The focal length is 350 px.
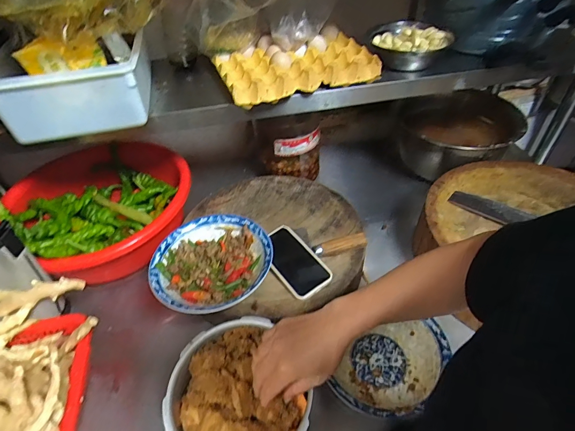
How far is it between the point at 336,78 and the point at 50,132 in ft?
1.676

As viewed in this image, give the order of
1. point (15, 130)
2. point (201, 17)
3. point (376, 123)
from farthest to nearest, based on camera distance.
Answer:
point (376, 123)
point (201, 17)
point (15, 130)

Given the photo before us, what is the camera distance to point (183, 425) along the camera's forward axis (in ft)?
1.481

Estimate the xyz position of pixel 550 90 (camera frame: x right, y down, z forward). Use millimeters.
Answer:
(835, -399, 1114)

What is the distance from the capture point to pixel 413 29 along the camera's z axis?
0.734 metres

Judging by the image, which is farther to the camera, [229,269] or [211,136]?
[211,136]

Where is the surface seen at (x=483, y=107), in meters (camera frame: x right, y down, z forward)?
(0.576, -0.317, 1.029)

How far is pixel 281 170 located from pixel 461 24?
0.511 meters

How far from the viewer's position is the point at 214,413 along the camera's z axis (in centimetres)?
44.5

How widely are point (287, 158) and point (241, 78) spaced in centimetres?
26.8

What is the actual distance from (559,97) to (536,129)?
123mm

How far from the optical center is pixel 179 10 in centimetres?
69.0

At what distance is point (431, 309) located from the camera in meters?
0.421

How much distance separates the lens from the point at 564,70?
75.1 cm

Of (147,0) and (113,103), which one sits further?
(113,103)

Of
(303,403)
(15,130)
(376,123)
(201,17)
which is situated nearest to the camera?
(303,403)

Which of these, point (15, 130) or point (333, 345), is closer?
point (333, 345)

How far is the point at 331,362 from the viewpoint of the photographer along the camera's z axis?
40.0 centimetres

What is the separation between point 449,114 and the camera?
1041mm

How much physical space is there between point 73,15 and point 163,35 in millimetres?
320

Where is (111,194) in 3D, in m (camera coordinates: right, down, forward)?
(-0.476, -0.057, 0.944)

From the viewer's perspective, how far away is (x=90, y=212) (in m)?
0.769

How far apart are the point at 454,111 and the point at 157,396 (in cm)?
103.5
